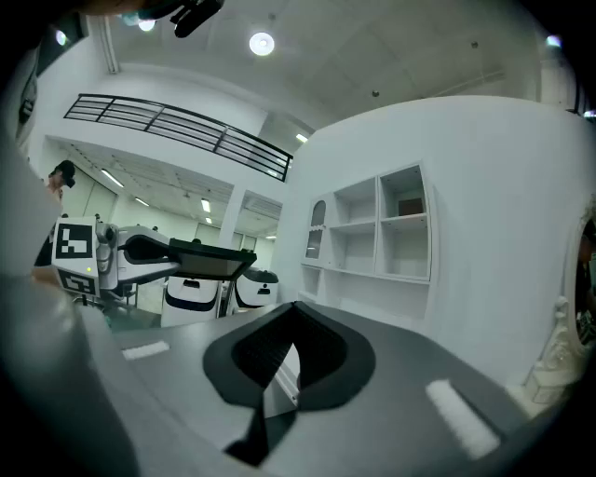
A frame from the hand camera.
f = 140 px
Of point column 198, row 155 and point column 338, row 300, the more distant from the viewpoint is point column 198, row 155.
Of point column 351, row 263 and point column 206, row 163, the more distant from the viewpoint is point column 206, row 163.
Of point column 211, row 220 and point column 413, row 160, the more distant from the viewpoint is point column 211, row 220.
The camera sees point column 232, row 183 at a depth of 229 cm.
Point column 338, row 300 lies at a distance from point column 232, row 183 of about 239 cm.
